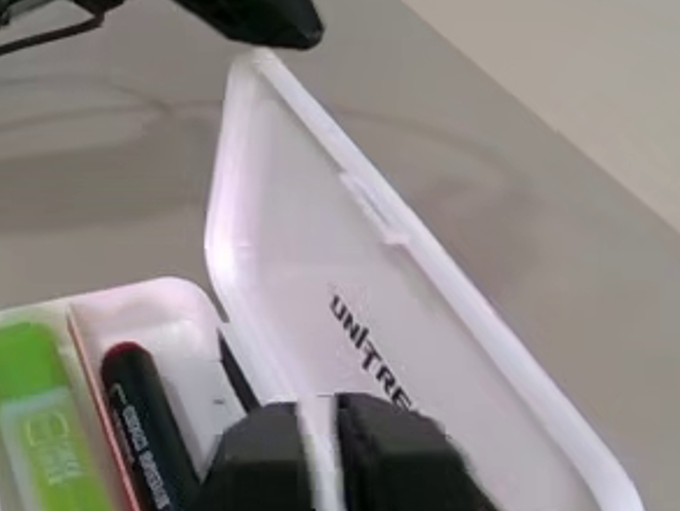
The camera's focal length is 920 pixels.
(1) Does point column 676, row 412 lie farther from the camera than point column 509, row 423? Answer in JSON.
Solution: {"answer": true}
(2) Does point column 277, row 258 sit beyond the 20 in mark from the camera? Answer in JSON.
Solution: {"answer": false}
(3) Figure out whether point column 435, row 84 or point column 618, row 391 is nearer the camera. Answer in JSON.
Solution: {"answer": "point column 618, row 391"}
(4) Checking: how far is point column 509, row 423 from point column 235, row 337, in inches? No need to be exact. Answer in JSON.
Solution: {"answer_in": 5}
(5) Can you tell how far point column 235, row 337 is from the camera, in inches? No need to be exact. Answer in JSON.
Solution: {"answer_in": 12}
(6) Checking: how far is point column 35, row 293 from my camera right now, in inches? No need to be exact. Answer in JSON.
Solution: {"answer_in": 14}
